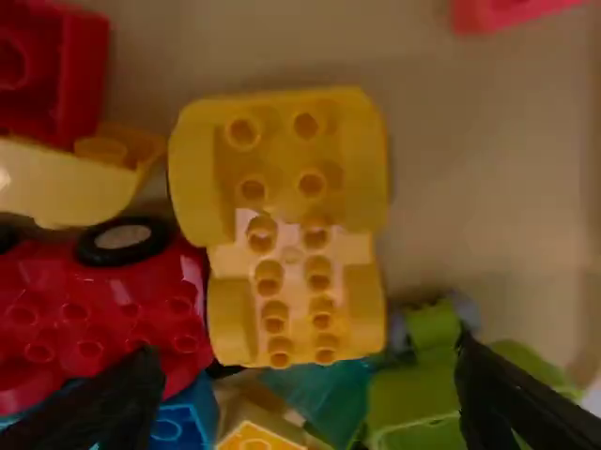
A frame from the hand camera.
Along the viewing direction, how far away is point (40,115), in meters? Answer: 0.090m
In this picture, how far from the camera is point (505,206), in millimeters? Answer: 134mm
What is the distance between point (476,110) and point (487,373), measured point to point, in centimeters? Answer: 8.2cm
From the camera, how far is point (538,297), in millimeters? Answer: 152mm
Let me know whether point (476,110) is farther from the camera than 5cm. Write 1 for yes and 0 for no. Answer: 1
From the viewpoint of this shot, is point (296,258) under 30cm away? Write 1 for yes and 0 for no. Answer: 1
